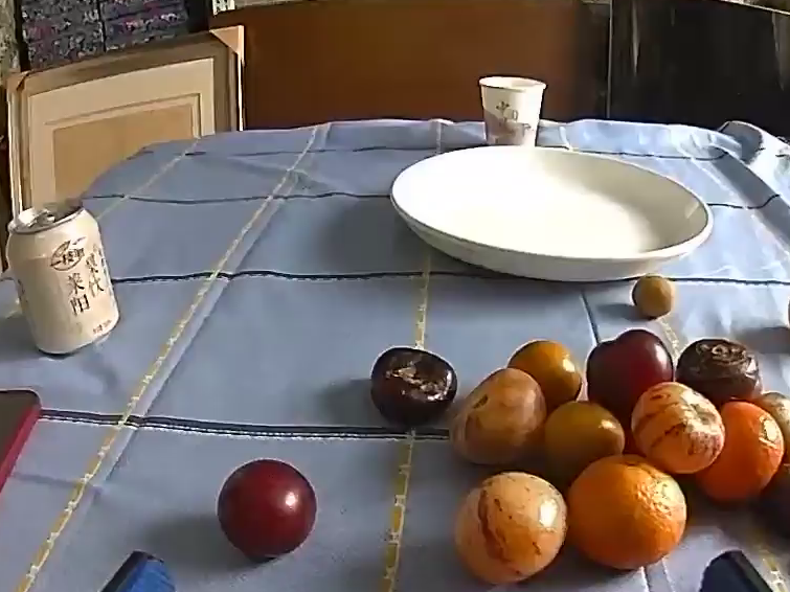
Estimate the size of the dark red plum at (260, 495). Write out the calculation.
Actual size: about 3.9 cm
Edge pixels: (246, 463), (287, 554)
Apparent size = sqrt((287 - 246)^2 + (554 - 463)^2) = 100 px
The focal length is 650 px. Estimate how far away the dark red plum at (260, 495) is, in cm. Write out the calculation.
Distance = focal length * actual size / apparent size = 650 * 3.9 / 100 = 25.4 cm
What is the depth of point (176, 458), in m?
0.302
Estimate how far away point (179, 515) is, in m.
0.270
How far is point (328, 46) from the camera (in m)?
1.353
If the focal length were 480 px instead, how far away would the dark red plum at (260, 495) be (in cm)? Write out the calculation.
Distance = focal length * actual size / apparent size = 480 * 3.9 / 100 = 18.7 cm
